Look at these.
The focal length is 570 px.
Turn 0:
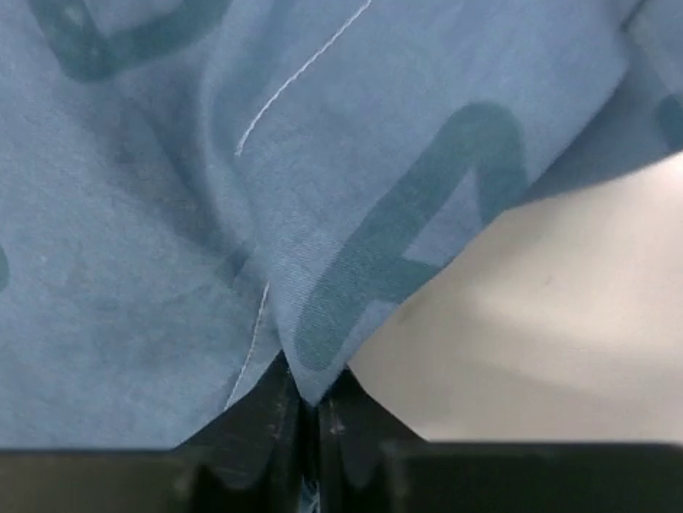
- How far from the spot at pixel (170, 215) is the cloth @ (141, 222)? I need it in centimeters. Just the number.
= 0.9
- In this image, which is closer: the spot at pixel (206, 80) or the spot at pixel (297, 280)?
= spot at pixel (297, 280)
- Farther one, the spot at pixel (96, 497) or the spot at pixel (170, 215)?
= spot at pixel (170, 215)
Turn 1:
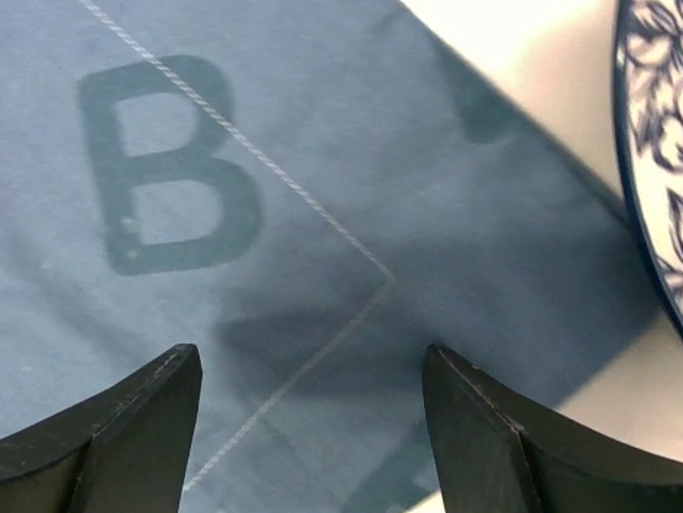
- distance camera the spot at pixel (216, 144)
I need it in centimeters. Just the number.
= 14.4
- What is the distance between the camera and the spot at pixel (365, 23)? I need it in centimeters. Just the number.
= 13.3
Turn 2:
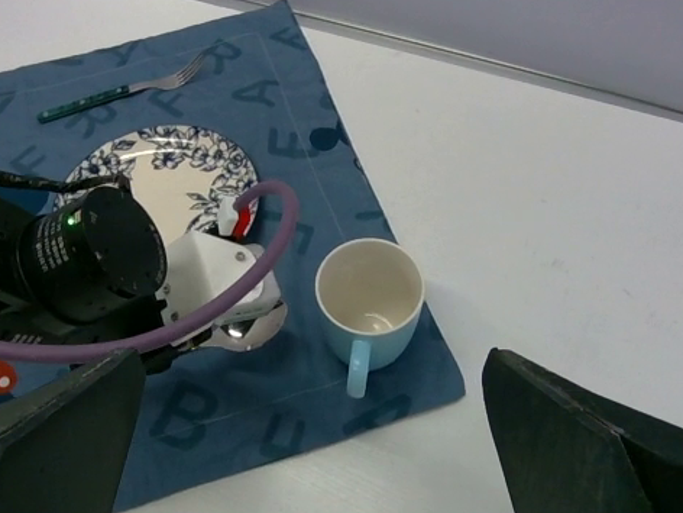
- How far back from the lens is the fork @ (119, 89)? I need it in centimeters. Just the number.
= 68.9
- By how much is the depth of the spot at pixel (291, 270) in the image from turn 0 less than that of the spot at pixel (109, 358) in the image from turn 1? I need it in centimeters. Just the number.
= 3.2
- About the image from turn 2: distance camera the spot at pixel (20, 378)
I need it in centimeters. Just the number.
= 49.2
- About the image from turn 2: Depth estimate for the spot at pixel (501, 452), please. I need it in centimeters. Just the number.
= 13.5
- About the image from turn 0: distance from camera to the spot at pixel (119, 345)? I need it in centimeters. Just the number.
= 17.3
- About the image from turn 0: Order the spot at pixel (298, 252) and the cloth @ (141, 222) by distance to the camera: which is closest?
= spot at pixel (298, 252)
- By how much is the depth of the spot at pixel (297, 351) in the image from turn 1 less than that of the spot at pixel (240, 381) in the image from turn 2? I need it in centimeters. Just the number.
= 33.4
